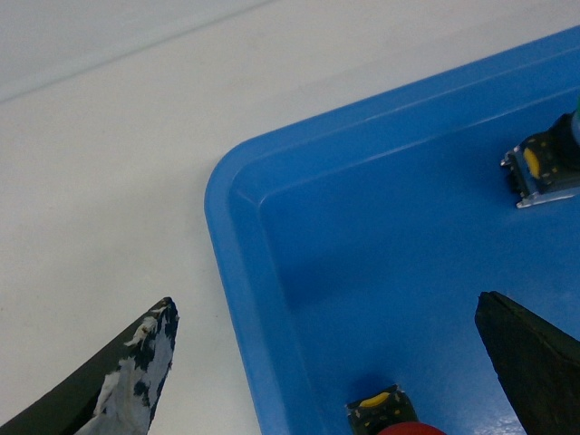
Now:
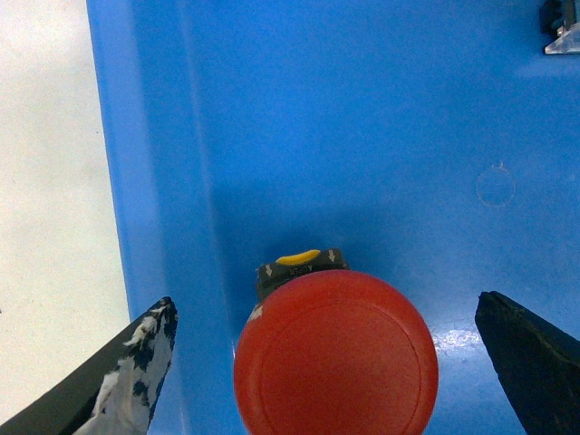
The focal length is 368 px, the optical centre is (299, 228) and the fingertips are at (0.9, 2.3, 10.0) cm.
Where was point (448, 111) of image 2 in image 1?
[458, 261]
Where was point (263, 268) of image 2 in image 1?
[353, 412]
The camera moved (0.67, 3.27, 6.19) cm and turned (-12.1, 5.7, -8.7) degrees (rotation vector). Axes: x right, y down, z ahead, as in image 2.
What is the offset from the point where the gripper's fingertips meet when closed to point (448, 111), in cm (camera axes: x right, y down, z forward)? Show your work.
Match in image 1: (458, 261)
Lens distortion: small
Without the rotation = (458, 261) rotated by (12.1, -5.7, 8.7) degrees = (415, 204)
Shift in y = 204 − 111 = 93 px
Pixels from centre = 204 − 228 = -24 px
Depth = (focal length × move down − pixels from centre × move ahead) / shift = (368 × 3.27 − (-24) × 6.19) / 93 = (1203.36 − (-148.56)) / 93 = 1351.92 / 93 = 14.5 cm
Right of the camera = (x − centre x) × depth / focal length = (448 − 299) × 14.5 / 368 = 5.9 cm
Down from the camera = (y − centre y) × depth / focal length = (111 − 228) × 14.5 / 368 = -4.6 cm
Offset = (right, down, depth) − fingertips = (5.9, -4.6, 14.5) − (0.9, 2.3, 10.0) = (5.0, -6.9, 4.5) cm
Would the fingertips close on that exact spot? no
